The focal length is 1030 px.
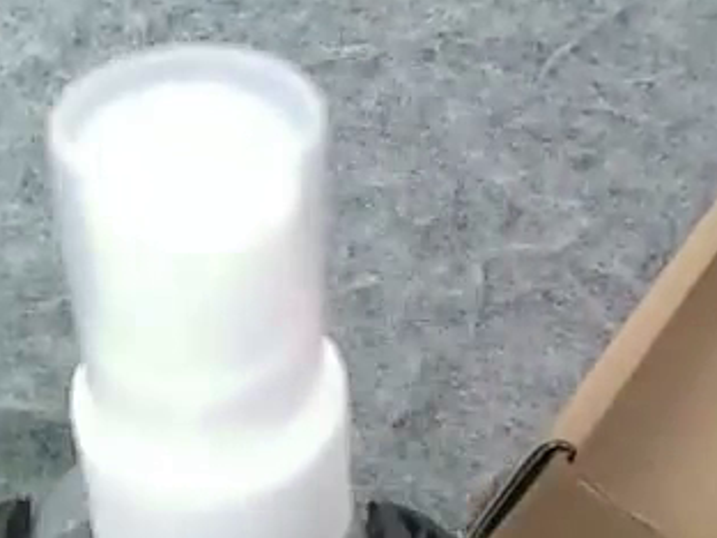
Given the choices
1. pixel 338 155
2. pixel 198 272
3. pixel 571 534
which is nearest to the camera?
pixel 198 272

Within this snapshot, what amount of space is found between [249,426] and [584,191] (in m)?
0.17

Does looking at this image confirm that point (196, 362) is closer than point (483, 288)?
Yes

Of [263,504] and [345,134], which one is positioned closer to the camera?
[263,504]

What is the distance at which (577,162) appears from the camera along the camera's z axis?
25.7 cm

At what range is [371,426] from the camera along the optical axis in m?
0.21

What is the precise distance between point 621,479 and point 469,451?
3.2 centimetres

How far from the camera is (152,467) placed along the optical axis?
94 millimetres

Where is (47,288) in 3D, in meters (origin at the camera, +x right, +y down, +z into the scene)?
(-0.069, 0.004, 0.226)

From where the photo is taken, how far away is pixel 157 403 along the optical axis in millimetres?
88

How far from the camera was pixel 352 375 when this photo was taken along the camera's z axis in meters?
0.22

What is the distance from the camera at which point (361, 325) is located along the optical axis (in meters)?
0.23

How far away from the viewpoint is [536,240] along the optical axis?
244 mm

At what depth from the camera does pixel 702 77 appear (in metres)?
0.27

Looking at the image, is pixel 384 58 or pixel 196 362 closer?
pixel 196 362

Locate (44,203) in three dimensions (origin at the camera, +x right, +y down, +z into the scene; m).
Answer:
(-0.073, -0.016, 0.239)

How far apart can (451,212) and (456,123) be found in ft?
0.09

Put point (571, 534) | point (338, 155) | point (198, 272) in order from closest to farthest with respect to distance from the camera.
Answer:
point (198, 272)
point (571, 534)
point (338, 155)

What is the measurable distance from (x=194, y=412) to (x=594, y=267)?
0.17 metres

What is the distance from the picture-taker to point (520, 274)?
238 millimetres

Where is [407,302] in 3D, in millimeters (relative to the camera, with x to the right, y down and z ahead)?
(11, 7, 233)

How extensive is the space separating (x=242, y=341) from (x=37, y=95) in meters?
0.19
